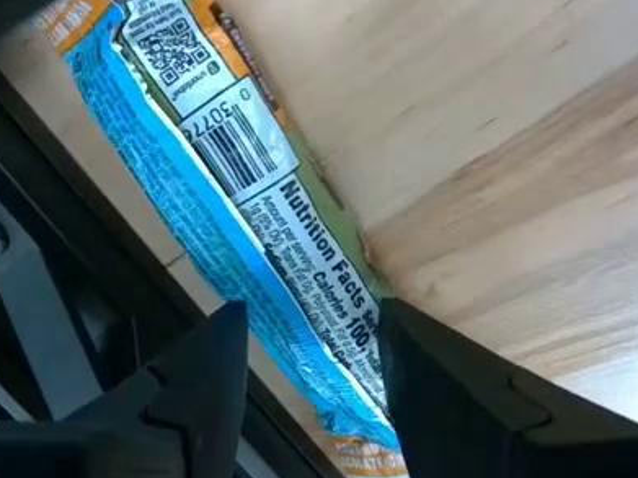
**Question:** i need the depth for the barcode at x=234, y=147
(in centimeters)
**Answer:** 10.6 centimeters, roughly.

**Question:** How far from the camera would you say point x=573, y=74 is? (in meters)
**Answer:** 0.103 meters, roughly.

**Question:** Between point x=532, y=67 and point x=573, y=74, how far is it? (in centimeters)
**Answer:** It comes to 0.7 centimeters.

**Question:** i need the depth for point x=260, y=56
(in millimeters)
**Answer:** The camera is 109 millimeters from point x=260, y=56.

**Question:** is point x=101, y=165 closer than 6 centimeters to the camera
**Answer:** No.

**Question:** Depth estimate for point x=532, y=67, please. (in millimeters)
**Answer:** Estimated at 105 millimeters.

